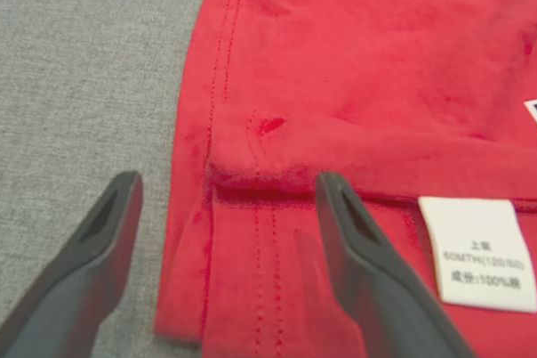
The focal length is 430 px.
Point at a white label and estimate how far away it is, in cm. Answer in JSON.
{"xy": [483, 261], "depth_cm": 11.0}
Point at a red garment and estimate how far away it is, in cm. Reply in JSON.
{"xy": [376, 67], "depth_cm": 17.8}
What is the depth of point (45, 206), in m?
0.131
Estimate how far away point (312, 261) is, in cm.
11.3
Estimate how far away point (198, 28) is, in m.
0.187
